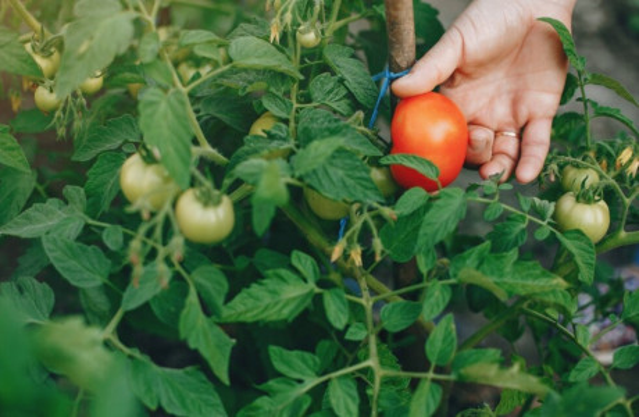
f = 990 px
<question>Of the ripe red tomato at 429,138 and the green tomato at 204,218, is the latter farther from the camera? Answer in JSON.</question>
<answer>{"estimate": false}</answer>
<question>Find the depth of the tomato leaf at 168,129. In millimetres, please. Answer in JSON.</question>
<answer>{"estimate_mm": 610}</answer>
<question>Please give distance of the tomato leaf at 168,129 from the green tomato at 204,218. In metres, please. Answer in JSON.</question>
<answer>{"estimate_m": 0.060}</answer>
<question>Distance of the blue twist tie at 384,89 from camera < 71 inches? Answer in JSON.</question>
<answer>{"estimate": true}</answer>
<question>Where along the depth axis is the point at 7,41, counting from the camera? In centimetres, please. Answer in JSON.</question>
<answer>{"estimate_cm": 68.4}</answer>
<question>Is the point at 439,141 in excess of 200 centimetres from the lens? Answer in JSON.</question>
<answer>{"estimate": false}</answer>
